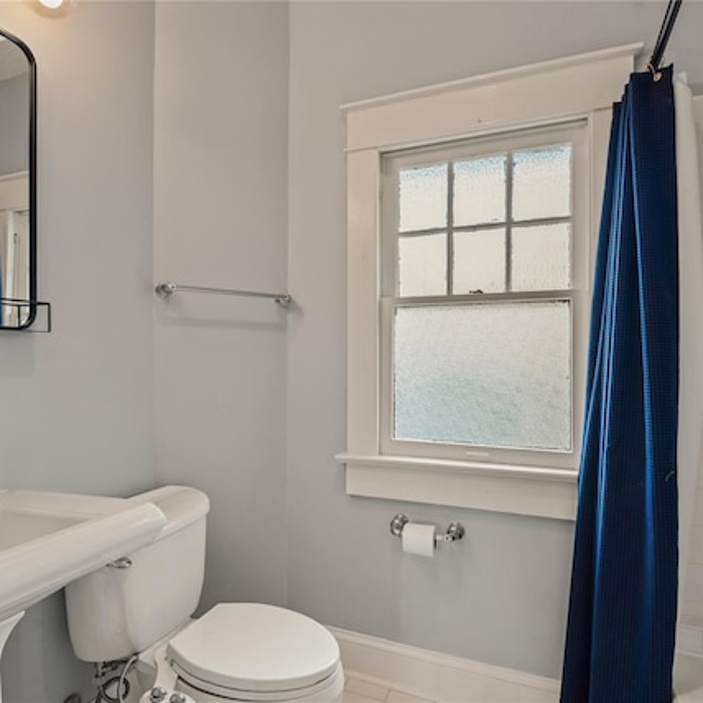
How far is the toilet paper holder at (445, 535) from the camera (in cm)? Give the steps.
Endpoints: (389, 524), (465, 533)
Actual span: about 25.0 cm
Span in pixels = sqrt((465 - 389)^2 + (533 - 524)^2) = 77 px
Focal length: about 520 px
Distance from the camera = focal length * actual span / span in pixels = 520 * 25.0 / 77 = 168.8 cm
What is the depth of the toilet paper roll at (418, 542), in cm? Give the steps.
Endpoints: (400, 539), (435, 539)
Actual span: about 11.0 cm
Span in pixels = 435 - 400 = 35 px
Distance from the camera = focal length * actual span / span in pixels = 520 * 11.0 / 35 = 163.4 cm
